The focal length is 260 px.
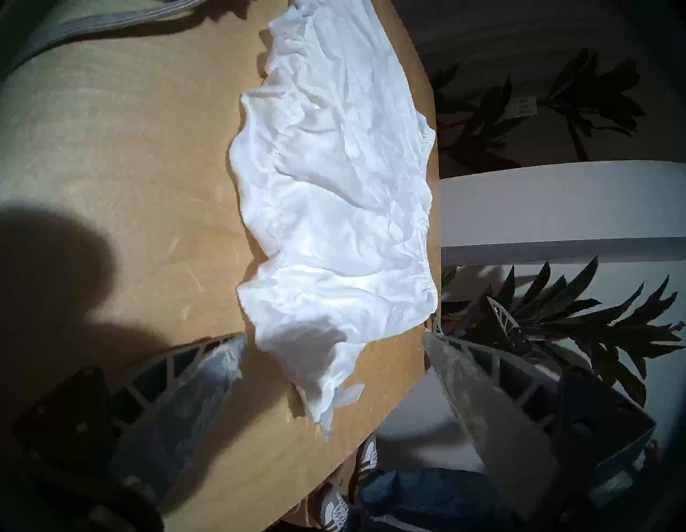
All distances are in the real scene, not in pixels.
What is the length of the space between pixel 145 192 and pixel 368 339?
0.175m

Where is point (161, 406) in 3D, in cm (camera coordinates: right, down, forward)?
(-4.4, 3.6, 5.8)

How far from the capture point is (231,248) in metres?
0.116

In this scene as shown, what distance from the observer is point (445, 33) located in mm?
836

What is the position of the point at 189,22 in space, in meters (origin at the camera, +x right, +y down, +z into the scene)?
(-0.066, -0.107, 0.090)

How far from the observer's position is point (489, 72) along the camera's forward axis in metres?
0.996

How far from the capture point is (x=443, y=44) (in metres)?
0.893

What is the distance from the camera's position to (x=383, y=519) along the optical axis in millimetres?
685

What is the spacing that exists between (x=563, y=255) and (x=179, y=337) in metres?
1.070

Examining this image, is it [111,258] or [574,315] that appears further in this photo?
[574,315]

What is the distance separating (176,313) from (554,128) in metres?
1.327

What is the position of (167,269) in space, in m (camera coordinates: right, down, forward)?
(-0.063, 0.002, 0.091)

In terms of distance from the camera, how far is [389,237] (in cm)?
25.6

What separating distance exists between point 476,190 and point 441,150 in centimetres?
50.1

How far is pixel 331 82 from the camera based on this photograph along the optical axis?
0.163 metres

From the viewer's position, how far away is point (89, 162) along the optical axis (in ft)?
0.221

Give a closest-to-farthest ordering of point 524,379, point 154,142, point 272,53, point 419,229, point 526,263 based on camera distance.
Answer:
point 524,379, point 154,142, point 272,53, point 419,229, point 526,263

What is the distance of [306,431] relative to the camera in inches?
6.16

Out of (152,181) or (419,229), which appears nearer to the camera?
(152,181)

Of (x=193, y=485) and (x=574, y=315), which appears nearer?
(x=193, y=485)

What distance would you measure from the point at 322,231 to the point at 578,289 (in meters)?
1.058

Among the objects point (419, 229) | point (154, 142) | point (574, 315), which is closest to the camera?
point (154, 142)

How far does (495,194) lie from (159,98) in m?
0.787
